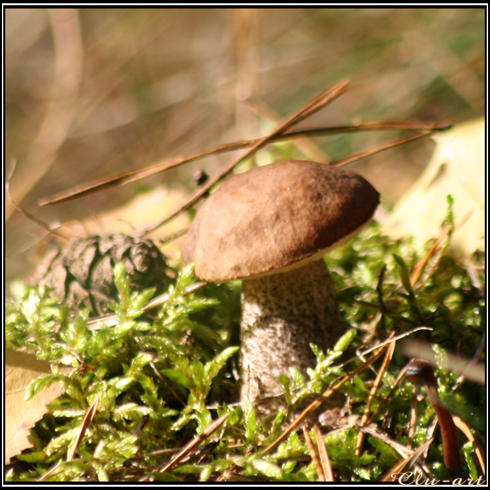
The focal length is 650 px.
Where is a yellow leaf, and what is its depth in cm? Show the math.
Position in the image: (441, 182)
Endpoints: (422, 245), (481, 118)
Apparent size = sqrt((481 - 422)**2 + (245 - 118)**2) = 140 px
Real size ~ 3.9 cm
Distance from the camera = focal length * real size / apparent size = 650 * 3.9 / 140 = 18.1 cm
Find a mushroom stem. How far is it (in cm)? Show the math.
Position in the image: (285, 327)
Endpoints: (251, 399), (316, 261)
Apparent size = sqrt((316 - 251)**2 + (399 - 261)**2) = 153 px
Real size ~ 3.5 cm
Distance from the camera = focal length * real size / apparent size = 650 * 3.5 / 153 = 14.9 cm
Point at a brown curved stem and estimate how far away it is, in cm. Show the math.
Position in the image: (442, 414)
Endpoints: (416, 359), (463, 477)
Apparent size = sqrt((463 - 416)**2 + (477 - 359)**2) = 127 px
Real size ~ 2.3 cm
Distance from the camera = focal length * real size / apparent size = 650 * 2.3 / 127 = 11.8 cm
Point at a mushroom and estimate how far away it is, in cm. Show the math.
Position in the image: (279, 260)
Endpoints: (260, 411), (291, 160)
Apparent size = sqrt((291 - 260)**2 + (411 - 160)**2) = 253 px
Real size ~ 5.3 cm
Distance from the camera = focal length * real size / apparent size = 650 * 5.3 / 253 = 13.6 cm
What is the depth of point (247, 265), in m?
0.129
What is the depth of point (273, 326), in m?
0.149
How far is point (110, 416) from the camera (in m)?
0.142
